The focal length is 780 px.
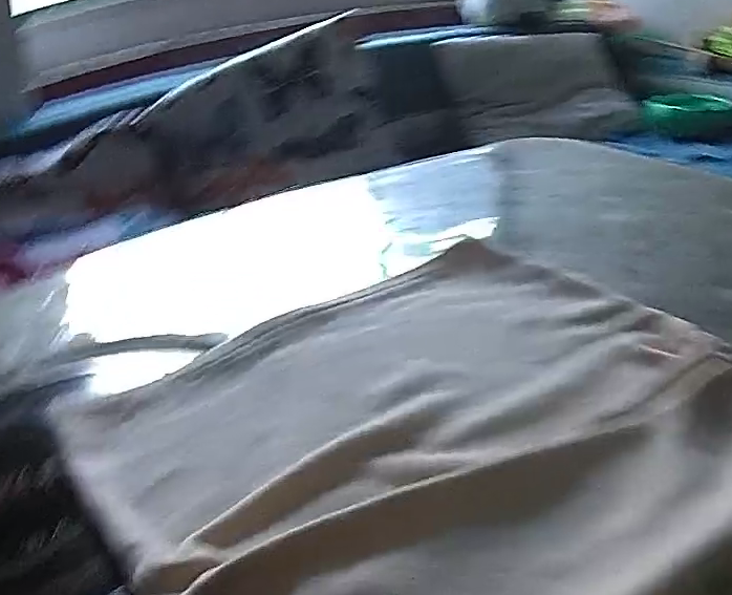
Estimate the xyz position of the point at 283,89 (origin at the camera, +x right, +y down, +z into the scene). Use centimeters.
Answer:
(-23.4, -55.0, 200.6)

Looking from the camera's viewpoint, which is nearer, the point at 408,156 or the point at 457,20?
the point at 408,156

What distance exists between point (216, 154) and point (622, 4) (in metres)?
1.714

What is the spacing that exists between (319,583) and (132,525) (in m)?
0.104

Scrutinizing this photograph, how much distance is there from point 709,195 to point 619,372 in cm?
34.4

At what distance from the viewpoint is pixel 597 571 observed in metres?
0.209

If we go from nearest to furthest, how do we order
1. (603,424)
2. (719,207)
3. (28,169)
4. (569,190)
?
1. (603,424)
2. (719,207)
3. (569,190)
4. (28,169)

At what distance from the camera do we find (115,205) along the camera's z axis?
182.8 centimetres

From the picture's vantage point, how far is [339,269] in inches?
20.79

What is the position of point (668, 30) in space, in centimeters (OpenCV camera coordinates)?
(103.4, -101.9, 258.4)

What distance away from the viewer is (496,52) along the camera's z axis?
7.569 feet

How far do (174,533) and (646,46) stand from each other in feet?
8.639

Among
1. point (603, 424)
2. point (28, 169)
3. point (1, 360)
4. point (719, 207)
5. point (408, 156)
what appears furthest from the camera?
point (408, 156)

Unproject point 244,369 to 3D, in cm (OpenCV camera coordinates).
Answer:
(-6.3, 3.5, 40.0)

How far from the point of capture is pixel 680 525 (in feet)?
0.715

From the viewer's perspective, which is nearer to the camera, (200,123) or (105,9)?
(200,123)

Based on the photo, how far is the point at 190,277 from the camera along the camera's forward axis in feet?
1.847

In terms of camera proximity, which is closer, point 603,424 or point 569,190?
point 603,424

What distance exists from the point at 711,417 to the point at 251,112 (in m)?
1.834

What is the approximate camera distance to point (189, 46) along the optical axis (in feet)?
7.784

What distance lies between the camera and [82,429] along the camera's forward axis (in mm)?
358

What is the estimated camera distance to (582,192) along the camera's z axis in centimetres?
64.0

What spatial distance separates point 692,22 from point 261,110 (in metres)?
1.549
